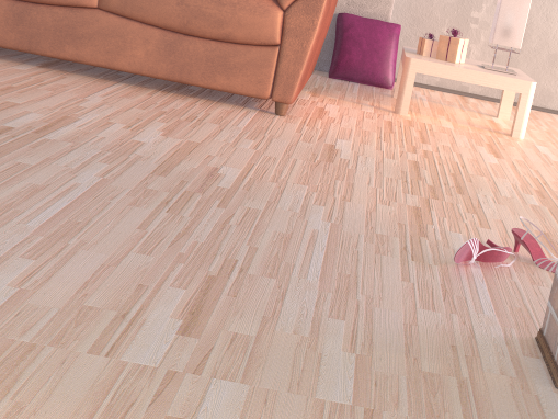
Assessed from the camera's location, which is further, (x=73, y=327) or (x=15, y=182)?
(x=15, y=182)

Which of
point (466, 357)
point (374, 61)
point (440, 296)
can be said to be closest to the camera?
point (466, 357)

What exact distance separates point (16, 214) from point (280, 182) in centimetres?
78

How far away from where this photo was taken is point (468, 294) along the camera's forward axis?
73.4 inches

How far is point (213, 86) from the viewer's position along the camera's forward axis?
338 centimetres

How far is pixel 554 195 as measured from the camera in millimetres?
2918

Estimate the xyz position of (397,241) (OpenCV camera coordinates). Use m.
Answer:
(0.26, 0.07, 2.13)

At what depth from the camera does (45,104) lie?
9.43 feet

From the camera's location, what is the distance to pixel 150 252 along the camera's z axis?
1.79 m

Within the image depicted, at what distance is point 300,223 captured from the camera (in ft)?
7.02

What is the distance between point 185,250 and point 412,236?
598mm

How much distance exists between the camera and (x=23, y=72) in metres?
3.31

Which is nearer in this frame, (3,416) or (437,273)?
(3,416)

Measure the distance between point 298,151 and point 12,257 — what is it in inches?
52.7

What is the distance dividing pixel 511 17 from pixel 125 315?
291 cm

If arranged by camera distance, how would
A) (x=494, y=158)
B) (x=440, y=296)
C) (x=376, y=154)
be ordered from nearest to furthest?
(x=440, y=296)
(x=376, y=154)
(x=494, y=158)

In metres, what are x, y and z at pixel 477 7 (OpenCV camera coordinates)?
(1.02, -1.04, 4.89)

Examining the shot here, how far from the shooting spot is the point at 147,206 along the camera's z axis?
206 cm

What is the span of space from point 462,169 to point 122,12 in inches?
50.2

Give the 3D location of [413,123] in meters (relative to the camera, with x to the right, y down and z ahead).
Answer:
(0.53, -0.34, 3.80)

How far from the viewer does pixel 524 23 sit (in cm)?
397

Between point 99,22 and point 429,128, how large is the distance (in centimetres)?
130

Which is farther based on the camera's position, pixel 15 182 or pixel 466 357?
pixel 15 182
